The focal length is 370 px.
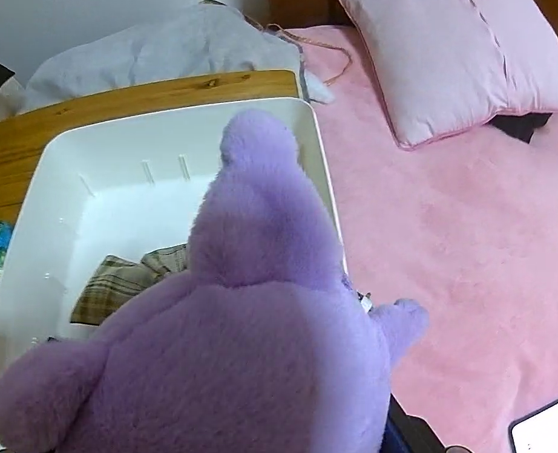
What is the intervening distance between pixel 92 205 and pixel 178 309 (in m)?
0.285

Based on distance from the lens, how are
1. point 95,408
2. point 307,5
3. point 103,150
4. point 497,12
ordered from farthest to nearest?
point 307,5
point 497,12
point 103,150
point 95,408

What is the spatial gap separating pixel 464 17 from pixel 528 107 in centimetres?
15.2

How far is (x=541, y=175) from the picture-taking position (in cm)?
38.3

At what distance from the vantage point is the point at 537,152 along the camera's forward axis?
1.319ft

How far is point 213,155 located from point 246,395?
10.50 inches

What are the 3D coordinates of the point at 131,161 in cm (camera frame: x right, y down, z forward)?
(-12.3, -5.8, 29.8)

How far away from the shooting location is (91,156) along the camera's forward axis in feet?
0.925

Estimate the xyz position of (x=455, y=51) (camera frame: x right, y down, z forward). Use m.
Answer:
(0.254, -0.251, 0.443)

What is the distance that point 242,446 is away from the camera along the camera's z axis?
59 mm

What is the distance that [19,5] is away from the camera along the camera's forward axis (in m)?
0.637

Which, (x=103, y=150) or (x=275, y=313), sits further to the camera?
(x=103, y=150)

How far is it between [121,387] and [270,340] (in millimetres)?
30

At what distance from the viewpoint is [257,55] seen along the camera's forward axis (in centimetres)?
46.1

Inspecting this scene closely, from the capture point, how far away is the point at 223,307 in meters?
0.070

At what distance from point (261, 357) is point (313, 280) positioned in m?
0.022

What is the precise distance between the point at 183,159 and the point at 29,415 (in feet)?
0.903

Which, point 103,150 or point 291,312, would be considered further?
point 103,150

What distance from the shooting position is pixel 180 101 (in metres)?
0.418

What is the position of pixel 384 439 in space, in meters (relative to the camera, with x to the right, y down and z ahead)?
(0.029, 0.054, 0.083)

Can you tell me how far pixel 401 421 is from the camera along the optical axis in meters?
0.084

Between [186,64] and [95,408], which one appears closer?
[95,408]

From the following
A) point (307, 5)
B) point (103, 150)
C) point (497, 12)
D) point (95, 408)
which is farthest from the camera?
point (307, 5)
